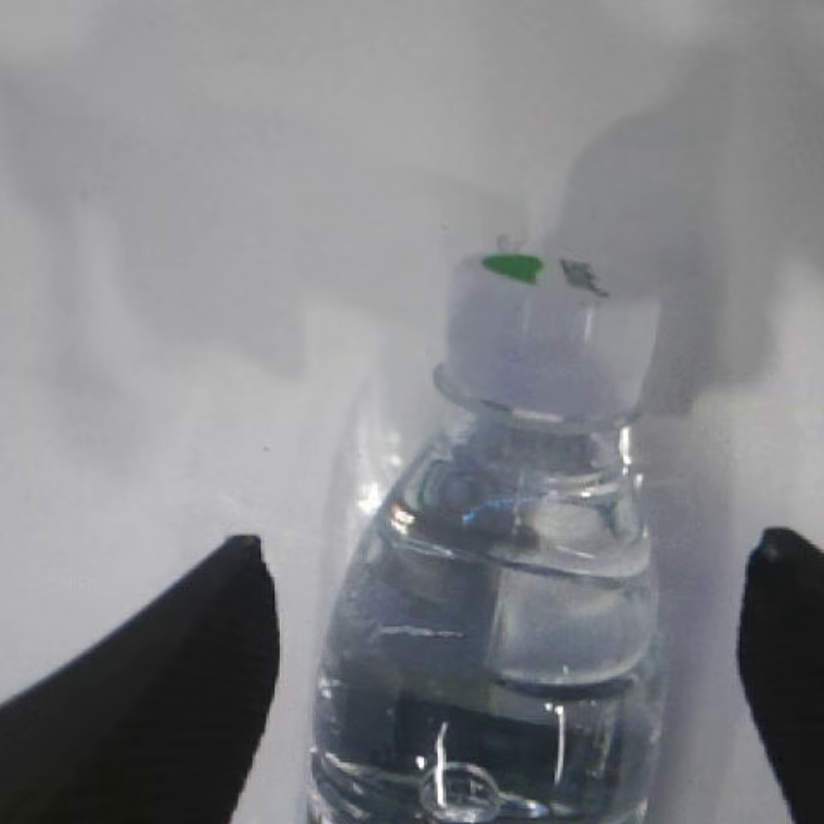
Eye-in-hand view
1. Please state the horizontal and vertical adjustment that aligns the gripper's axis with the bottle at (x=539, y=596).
right by 0.7 centimetres / down by 2.6 centimetres
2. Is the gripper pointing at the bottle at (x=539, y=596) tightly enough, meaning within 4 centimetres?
yes
